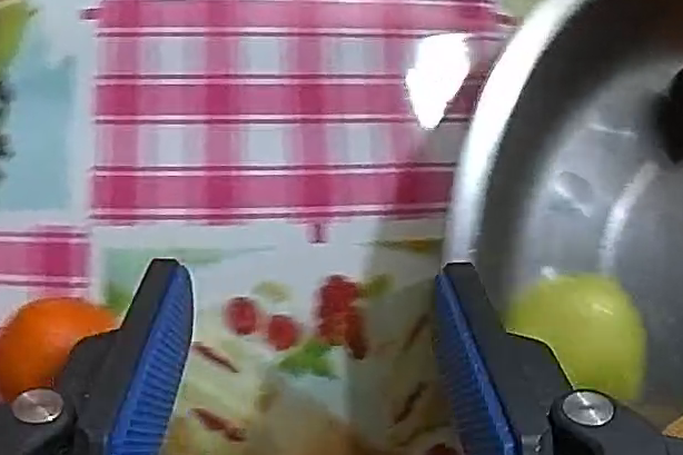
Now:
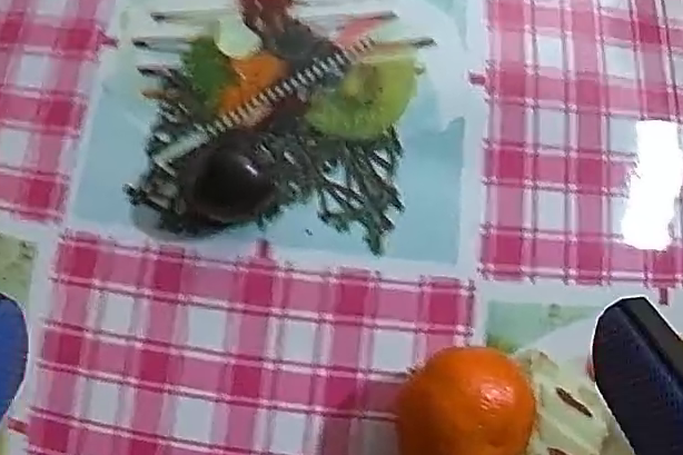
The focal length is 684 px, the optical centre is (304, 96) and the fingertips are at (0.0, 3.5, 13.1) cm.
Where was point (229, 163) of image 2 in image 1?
out of view
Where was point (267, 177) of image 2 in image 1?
out of view
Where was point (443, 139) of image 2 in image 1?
[54, 80]
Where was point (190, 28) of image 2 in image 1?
out of view
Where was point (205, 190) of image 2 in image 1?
out of view
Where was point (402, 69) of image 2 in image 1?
[15, 13]
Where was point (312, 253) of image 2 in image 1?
out of view
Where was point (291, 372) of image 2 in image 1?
out of view
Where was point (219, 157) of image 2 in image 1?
out of view
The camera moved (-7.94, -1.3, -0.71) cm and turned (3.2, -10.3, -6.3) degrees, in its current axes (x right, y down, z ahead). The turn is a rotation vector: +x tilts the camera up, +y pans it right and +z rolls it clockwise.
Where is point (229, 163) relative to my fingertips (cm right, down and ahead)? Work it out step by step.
Same point in image 1: out of view, so can't triangulate
Depth ~ 18.0 cm
Right of the camera = (x - centre x) * depth / focal length = (229 - 304) * 18.0 / 684 = -2.0 cm
Down from the camera = (y - centre y) * depth / focal length = (163 - 96) * 18.0 / 684 = 1.8 cm
Offset = (right, down, depth) - fingertips = (-2.0, 1.8, 18.0) - (0.0, 3.5, 13.1) = (-2.0, -1.7, 4.9) cm
Is that point where the fingertips would close? no
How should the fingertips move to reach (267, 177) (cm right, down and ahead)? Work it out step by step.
Same point in image 1: out of view, so can't triangulate
Depth ~ 18.2 cm
Right of the camera = (x - centre x) * depth / focal length = (267 - 304) * 18.2 / 684 = -1.0 cm
Down from the camera = (y - centre y) * depth / focal length = (177 - 96) * 18.2 / 684 = 2.2 cm
Offset = (right, down, depth) - fingertips = (-1.0, 2.2, 18.2) - (0.0, 3.5, 13.1) = (-1.0, -1.3, 5.1) cm
Is that point where the fingertips would close? no
